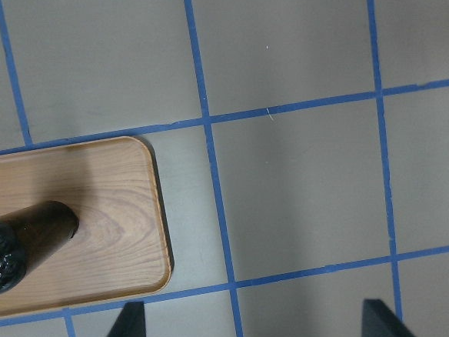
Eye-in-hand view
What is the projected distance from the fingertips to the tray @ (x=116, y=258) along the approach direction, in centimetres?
~33.6 cm
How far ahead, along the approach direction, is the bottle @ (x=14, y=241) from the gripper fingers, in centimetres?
~17.9 cm
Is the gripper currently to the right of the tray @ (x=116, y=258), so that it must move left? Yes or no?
yes
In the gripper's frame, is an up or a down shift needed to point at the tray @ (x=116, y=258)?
down
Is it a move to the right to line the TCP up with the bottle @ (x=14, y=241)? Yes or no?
no
